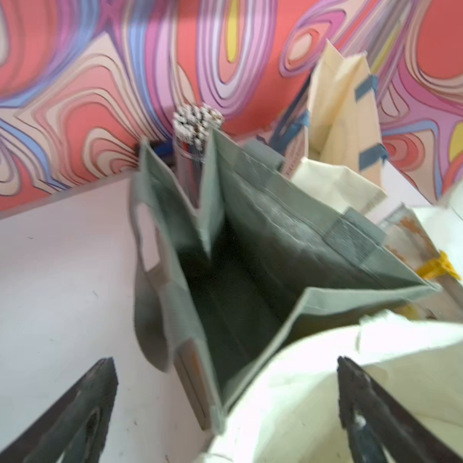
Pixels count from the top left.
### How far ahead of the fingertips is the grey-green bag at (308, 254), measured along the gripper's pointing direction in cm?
17.8 centimetres

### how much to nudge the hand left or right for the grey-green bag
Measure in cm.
9.2 centimetres right

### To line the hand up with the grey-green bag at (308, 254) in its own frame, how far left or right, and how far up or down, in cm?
9.2 centimetres right, 6.5 centimetres down

